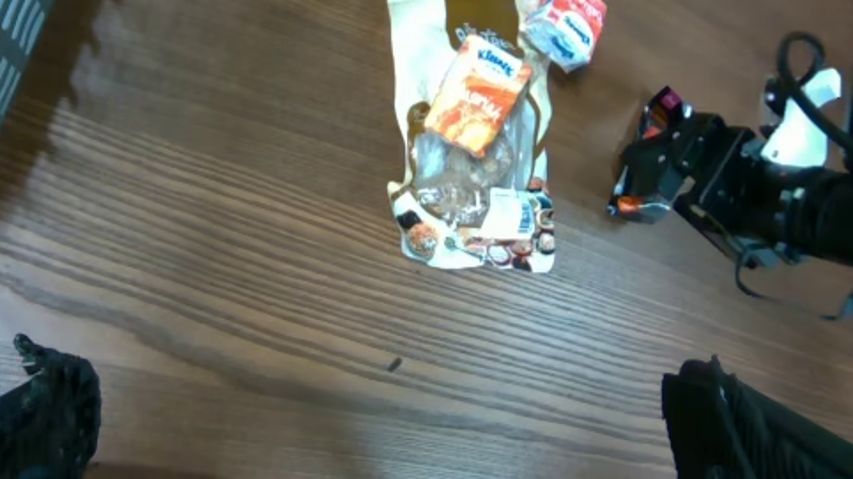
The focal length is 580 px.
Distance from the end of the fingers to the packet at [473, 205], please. About 34.6 centimetres from the packet at [473, 205].
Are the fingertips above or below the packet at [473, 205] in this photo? The fingertips appear below the packet at [473, 205] in the photo.
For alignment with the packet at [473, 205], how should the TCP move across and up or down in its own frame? You'd move 6.6 centimetres right and 12.9 centimetres down.
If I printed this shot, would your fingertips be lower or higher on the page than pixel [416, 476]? The fingertips are higher in the shot.
